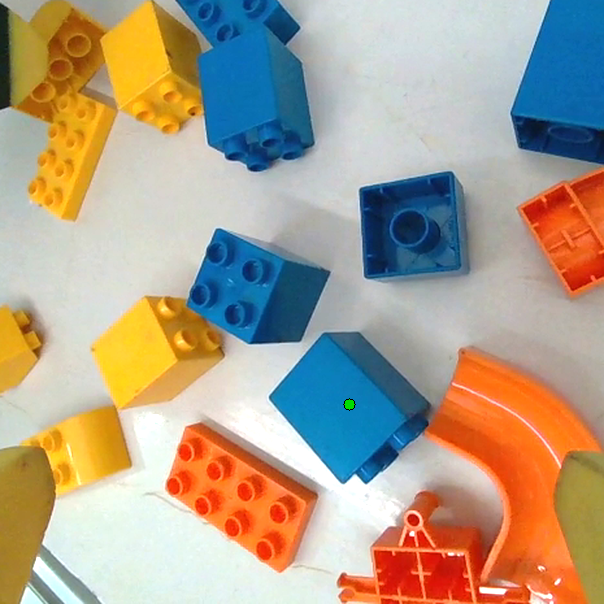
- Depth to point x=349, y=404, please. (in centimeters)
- 16.3 centimetres
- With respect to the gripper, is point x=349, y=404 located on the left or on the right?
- right
